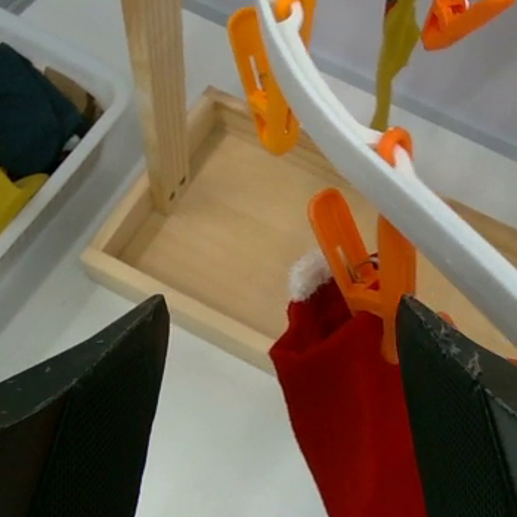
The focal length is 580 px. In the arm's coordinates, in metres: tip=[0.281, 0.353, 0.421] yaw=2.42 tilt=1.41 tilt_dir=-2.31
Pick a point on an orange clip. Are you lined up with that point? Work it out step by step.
Orange clip: pixel (452, 16)
Going straight down, the gripper lands at: (227, 489)
Gap right in the picture: about 0.061 m
Gap up in the picture: about 0.115 m
Picture right, in the arm's axes = (cos(yaw), sin(yaw)) = (cos(2.42), sin(2.42)) = (-0.751, 0.661)
Picture up, in the arm's axes = (-sin(yaw), cos(yaw)) = (-0.661, -0.751)
Move = gap right * picture right + gap up * picture up = 0.061 * (-0.751, 0.661) + 0.115 * (-0.661, -0.751) = (-0.122, -0.046) m
Target = tip + move = (0.281, 0.353) + (-0.122, -0.046) = (0.159, 0.307) m
Length of the move = sqrt((-0.122)^2 + (-0.046)^2) = 0.130 m
Lined up (within 0.02 m)? 0.130 >= 0.02, so no
